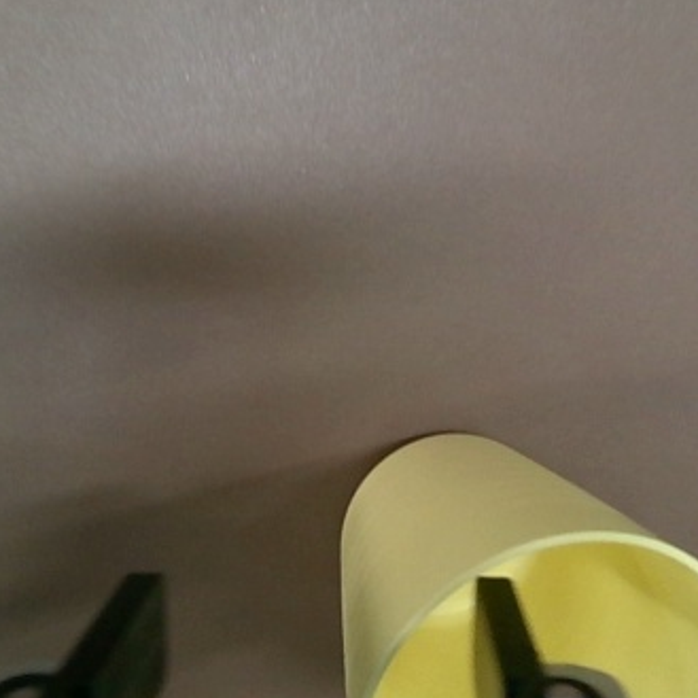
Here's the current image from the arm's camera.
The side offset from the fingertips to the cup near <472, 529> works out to 29 millimeters right.
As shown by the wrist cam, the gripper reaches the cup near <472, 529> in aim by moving up.
